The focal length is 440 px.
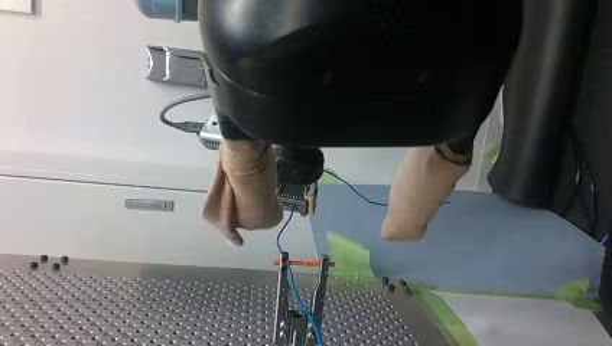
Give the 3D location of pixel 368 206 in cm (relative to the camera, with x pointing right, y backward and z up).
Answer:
(14.7, -111.3, -5.2)

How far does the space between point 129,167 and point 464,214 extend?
91.0 centimetres

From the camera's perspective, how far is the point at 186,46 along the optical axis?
1.28 meters

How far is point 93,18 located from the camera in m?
1.22

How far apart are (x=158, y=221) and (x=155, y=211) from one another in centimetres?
2.7

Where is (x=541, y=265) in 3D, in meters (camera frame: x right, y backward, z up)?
(0.457, -0.871, -0.157)

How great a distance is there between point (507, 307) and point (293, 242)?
427 mm

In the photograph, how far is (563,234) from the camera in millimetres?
1027

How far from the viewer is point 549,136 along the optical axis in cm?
114.2

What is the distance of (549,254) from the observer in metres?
0.92

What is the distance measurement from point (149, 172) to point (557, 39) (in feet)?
3.63

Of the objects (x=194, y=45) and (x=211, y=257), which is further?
(x=194, y=45)

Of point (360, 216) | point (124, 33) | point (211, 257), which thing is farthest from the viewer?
point (124, 33)

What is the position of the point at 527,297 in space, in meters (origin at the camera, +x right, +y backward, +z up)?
(0.364, -0.740, -0.187)

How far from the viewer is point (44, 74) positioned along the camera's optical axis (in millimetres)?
1217

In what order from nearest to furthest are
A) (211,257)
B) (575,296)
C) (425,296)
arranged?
1. (425,296)
2. (575,296)
3. (211,257)

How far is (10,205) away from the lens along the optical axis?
3.477ft

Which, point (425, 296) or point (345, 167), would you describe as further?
point (345, 167)

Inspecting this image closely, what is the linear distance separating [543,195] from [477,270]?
0.48 meters

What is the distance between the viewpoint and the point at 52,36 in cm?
120.6

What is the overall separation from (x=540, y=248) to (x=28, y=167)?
1212 mm

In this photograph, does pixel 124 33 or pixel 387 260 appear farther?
pixel 124 33

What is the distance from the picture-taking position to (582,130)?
108.5cm
